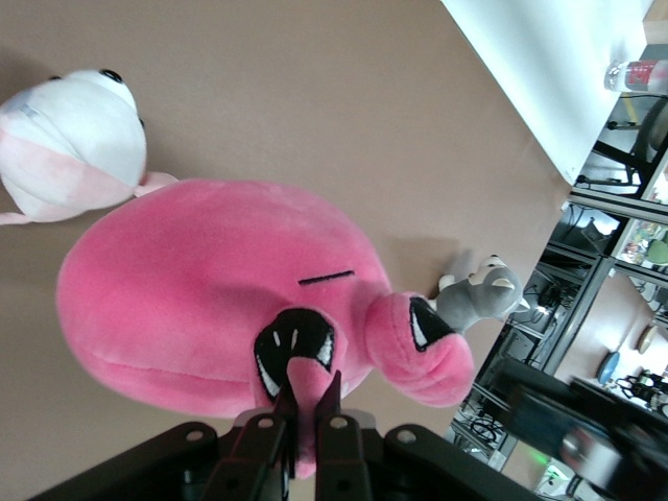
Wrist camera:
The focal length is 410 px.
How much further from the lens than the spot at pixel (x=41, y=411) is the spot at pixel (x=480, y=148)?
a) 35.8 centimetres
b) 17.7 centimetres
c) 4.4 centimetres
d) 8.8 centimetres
a
